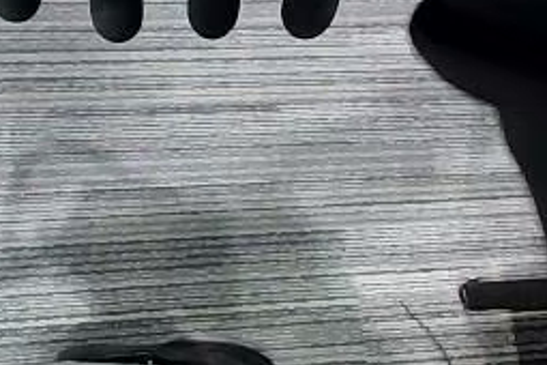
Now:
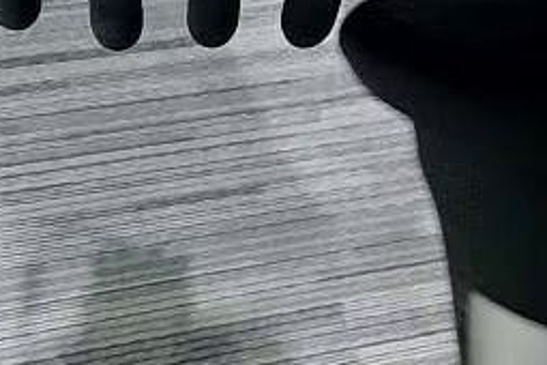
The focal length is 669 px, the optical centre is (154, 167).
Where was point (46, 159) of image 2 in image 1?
[60, 50]
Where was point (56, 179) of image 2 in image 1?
[70, 71]
